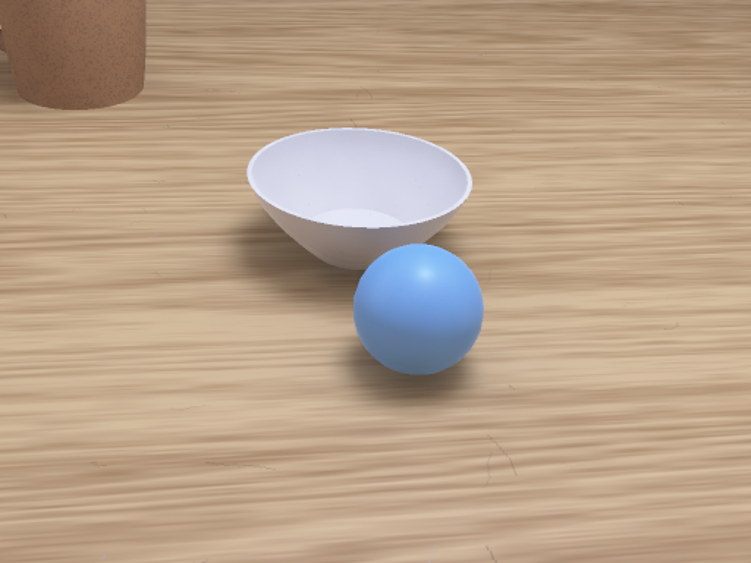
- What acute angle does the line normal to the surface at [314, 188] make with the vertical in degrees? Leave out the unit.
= 49
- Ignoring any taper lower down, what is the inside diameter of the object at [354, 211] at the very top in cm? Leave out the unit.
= 8.3
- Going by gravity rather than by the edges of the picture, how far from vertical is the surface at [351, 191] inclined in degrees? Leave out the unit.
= 43
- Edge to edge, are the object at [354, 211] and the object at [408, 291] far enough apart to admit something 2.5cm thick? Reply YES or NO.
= NO
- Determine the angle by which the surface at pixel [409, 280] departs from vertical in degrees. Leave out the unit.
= 56
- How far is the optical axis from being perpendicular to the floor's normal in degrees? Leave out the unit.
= 32
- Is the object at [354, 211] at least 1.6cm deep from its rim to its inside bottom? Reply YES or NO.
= YES
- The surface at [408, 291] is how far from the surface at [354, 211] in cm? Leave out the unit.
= 11.4
